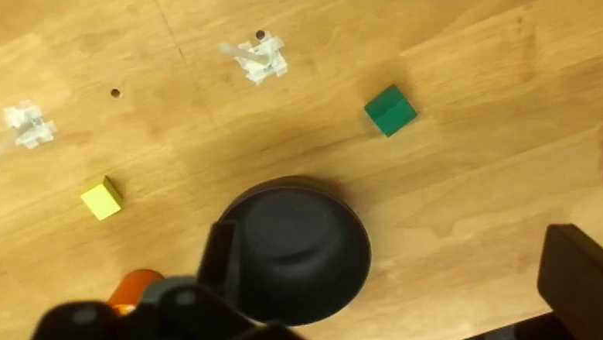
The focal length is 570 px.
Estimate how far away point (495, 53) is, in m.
0.563
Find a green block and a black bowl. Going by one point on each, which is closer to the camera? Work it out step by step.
Green block: at (391, 111), depth ≈ 55.3 cm
Black bowl: at (301, 255), depth ≈ 65.4 cm
Comparison: 55.3 < 65.4
Closer: green block
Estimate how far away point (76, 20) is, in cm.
55.0
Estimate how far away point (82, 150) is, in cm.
60.6
